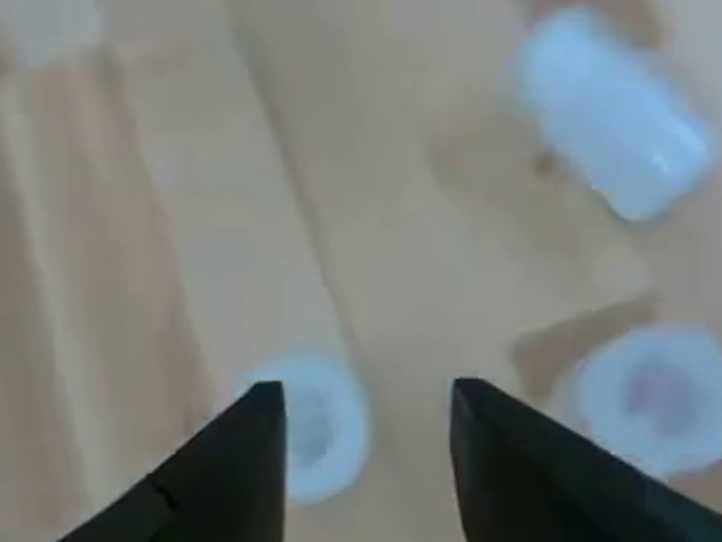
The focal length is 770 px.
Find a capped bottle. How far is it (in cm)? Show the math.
Position in the image: (313, 424)
Opposite edges: (303, 355), (340, 490)
Apparent size = √((340 − 303)² + (490 − 355)²) = 140 px
Physical size ≈ 3.0 cm
Distance = focal length × physical size ÷ apparent size = 770 × 3.0 ÷ 140 = 16.5 cm
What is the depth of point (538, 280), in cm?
23.3
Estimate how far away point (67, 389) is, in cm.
23.9
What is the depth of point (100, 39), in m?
0.27
